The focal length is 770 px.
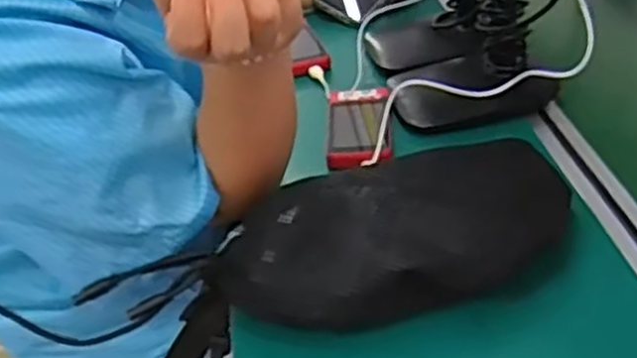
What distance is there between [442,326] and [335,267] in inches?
3.33

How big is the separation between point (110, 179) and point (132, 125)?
4.2 cm

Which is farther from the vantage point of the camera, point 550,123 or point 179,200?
point 550,123

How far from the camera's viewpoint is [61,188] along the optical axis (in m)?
0.555

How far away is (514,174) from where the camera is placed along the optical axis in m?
0.583

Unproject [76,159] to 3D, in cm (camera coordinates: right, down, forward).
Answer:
(-15.8, -1.3, 54.0)

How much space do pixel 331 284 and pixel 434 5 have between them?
551mm

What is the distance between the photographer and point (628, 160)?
164.2 cm

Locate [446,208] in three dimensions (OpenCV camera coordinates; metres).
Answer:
(0.092, 0.021, 0.545)

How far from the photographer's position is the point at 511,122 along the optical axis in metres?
0.749

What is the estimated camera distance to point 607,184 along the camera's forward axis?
0.654 metres

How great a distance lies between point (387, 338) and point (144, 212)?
7.67 inches

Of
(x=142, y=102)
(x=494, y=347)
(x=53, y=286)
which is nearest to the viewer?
(x=494, y=347)

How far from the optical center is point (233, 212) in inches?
24.63

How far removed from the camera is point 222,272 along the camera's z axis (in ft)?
1.905

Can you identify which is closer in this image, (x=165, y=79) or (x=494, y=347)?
(x=494, y=347)

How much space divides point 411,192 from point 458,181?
39 millimetres

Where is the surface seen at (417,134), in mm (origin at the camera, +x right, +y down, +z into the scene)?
(98, -44, 761)

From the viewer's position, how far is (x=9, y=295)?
71.5cm

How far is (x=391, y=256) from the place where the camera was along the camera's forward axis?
21.12 inches

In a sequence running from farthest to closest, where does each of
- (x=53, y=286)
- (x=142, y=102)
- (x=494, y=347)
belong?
1. (x=53, y=286)
2. (x=142, y=102)
3. (x=494, y=347)

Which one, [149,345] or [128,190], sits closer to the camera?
[128,190]

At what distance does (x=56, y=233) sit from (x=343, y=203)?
0.680 ft
